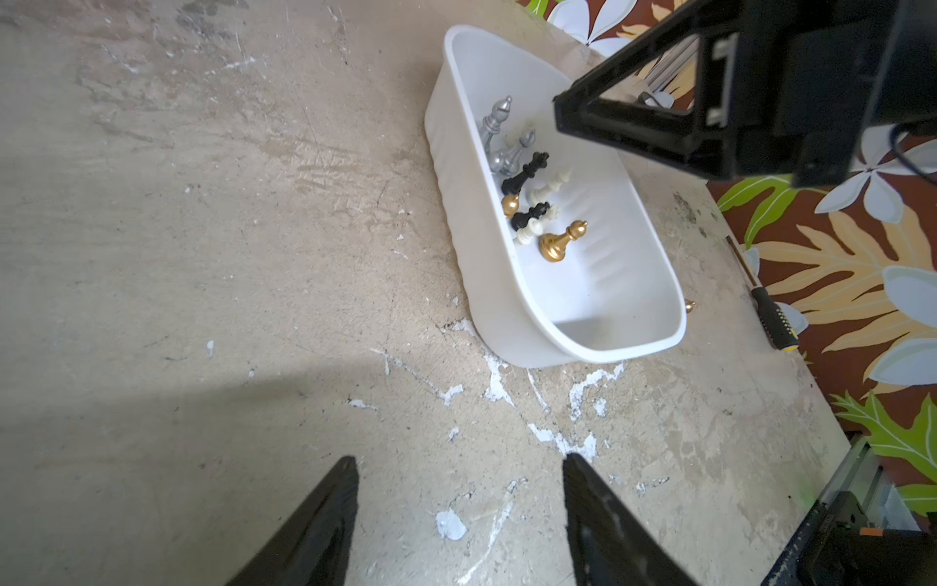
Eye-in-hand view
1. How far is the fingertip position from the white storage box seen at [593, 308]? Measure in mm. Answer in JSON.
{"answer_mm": 226}
